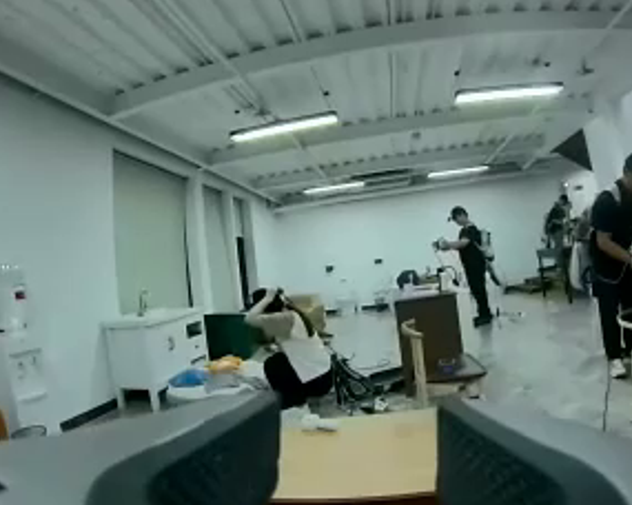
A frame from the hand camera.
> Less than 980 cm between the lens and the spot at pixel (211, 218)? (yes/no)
yes
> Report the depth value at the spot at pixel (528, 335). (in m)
3.190 m
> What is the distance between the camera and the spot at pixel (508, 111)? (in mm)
3713 mm
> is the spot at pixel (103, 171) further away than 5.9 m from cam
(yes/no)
no
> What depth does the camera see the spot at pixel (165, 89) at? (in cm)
271.8 cm
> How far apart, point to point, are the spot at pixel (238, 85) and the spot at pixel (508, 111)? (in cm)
334.3 cm
